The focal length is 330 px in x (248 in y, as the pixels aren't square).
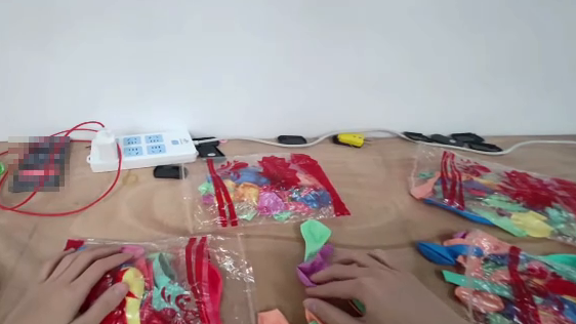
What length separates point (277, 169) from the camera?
55.5cm

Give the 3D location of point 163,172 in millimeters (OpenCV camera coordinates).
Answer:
(-214, 28, 547)

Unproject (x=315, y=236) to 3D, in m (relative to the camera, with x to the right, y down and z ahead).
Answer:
(0.031, 0.131, 0.514)

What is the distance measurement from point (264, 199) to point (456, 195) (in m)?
0.292

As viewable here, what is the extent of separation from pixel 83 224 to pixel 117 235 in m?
0.060

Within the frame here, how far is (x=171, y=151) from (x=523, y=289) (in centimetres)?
50.4

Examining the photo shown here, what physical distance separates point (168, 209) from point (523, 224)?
0.512 m

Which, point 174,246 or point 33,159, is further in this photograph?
point 33,159

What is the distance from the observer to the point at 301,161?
605 millimetres

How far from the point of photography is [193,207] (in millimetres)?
500

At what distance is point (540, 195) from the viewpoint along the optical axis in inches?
25.04

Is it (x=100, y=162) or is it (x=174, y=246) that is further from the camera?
(x=100, y=162)

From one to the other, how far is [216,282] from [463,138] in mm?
668

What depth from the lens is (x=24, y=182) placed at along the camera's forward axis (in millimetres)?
474

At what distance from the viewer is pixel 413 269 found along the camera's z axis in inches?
20.55

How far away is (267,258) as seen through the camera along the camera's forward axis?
473mm

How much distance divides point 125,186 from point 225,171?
0.173 metres

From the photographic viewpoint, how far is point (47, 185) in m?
0.502

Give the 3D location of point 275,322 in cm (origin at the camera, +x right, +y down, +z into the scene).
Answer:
(-2.0, 22.3, 40.9)

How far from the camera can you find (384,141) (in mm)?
759
